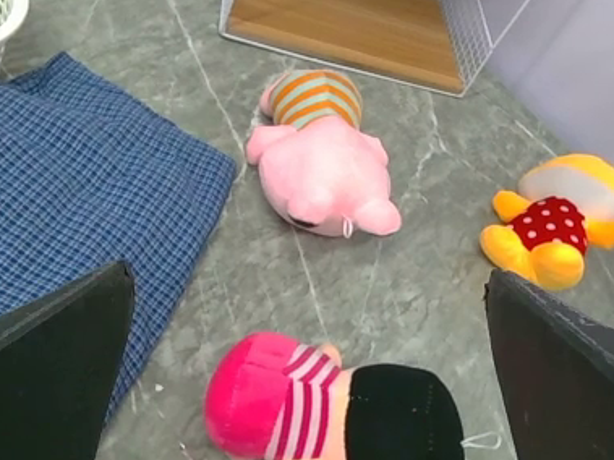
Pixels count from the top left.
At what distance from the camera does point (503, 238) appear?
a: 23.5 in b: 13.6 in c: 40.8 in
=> a
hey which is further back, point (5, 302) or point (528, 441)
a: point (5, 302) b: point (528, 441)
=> a
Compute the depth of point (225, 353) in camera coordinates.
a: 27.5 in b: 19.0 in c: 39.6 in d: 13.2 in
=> b
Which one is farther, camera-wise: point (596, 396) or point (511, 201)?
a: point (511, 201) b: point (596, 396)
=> a
